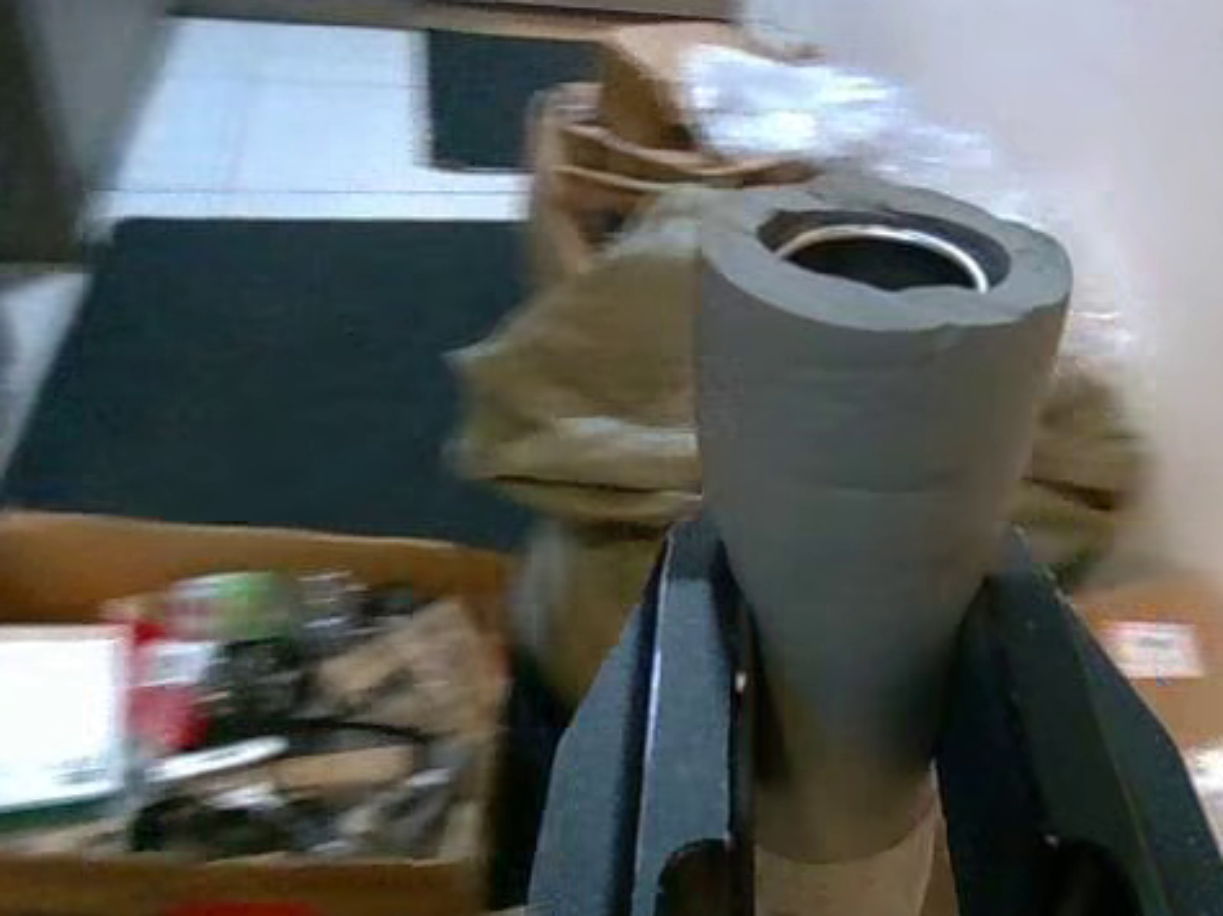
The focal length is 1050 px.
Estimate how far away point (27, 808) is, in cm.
77.3
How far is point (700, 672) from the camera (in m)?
0.073
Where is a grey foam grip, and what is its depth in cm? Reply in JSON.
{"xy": [865, 411], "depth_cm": 6.8}
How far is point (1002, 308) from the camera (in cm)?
7.0
